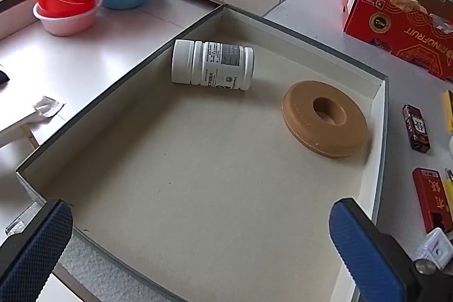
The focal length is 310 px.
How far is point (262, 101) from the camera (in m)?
0.275
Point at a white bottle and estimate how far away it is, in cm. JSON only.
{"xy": [201, 64], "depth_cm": 25.4}
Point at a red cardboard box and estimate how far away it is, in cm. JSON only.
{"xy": [395, 15], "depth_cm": 36.8}
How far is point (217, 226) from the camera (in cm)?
18.6
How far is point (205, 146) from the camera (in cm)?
23.1
